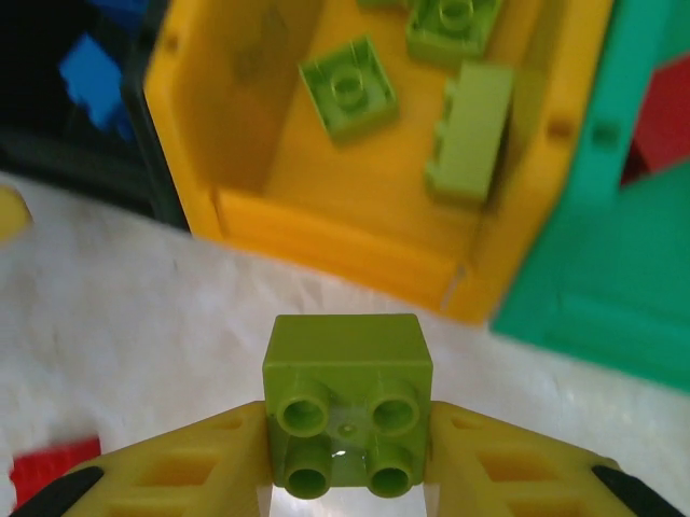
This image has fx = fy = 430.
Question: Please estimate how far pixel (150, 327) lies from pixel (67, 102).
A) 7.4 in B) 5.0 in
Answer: B

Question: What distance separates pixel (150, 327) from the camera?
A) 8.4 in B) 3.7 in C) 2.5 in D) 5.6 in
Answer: A

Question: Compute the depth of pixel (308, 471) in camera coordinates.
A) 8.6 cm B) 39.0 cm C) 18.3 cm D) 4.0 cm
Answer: A

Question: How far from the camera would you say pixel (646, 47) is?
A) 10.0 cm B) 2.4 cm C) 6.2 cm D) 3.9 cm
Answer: A

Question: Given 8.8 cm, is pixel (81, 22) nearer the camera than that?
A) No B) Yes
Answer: A

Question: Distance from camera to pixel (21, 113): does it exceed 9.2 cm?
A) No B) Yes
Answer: B

